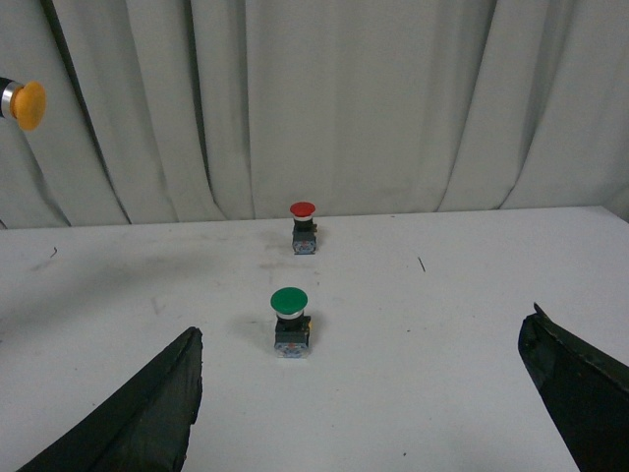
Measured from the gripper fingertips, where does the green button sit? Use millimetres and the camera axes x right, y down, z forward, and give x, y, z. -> (-34, 38, 299)
